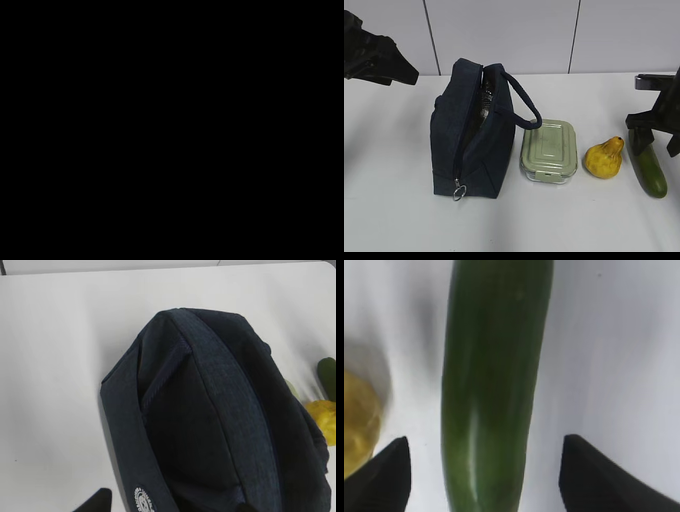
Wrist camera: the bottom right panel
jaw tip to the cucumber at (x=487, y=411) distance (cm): 2.1
